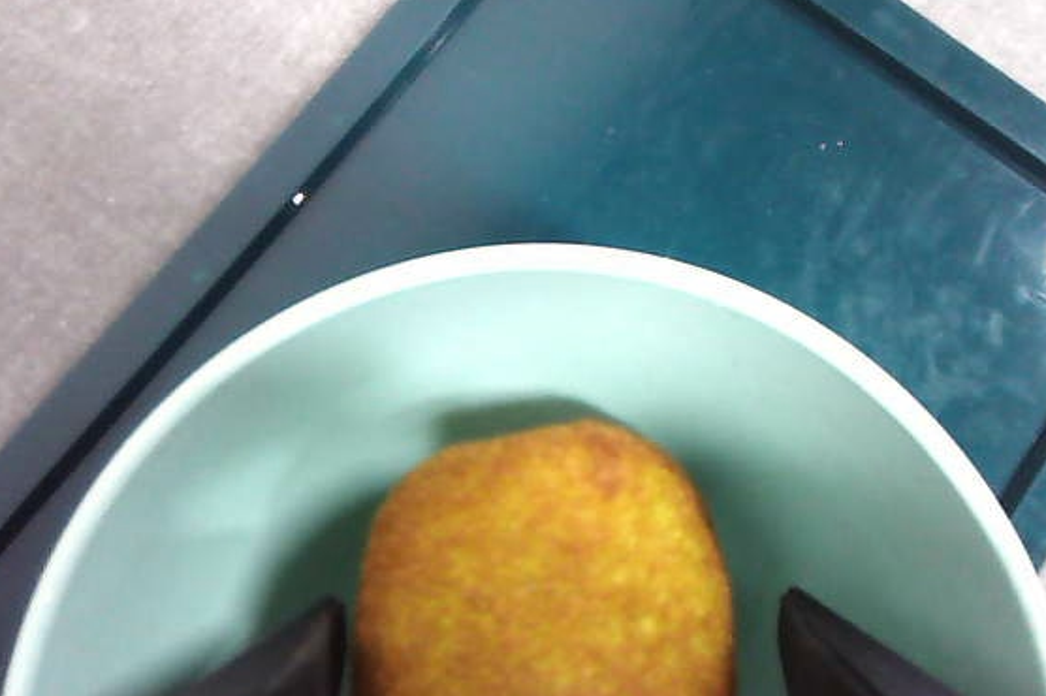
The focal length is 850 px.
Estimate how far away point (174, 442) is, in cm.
9.9
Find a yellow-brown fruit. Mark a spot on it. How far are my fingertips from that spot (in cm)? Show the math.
Where the fingertips would meet: pixel (572, 618), depth ≈ 12.3 cm
Yellow-brown fruit: pixel (542, 648), depth ≈ 10.7 cm
Ahead = object depth - fingertip depth = 10.7 - 12.3 = -1.6 cm
Right of the fingertips ≈ -0.4 cm
Down from the fingertips ≈ 0.0 cm
Total distance = √(ahead² + right² + down²) = √((-1.6)² + (-0.4)² + 0.0²) = 1.6 cm
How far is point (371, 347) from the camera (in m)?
0.114
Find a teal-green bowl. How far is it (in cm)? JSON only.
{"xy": [234, 450], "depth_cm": 11.1}
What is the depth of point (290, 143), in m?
0.167
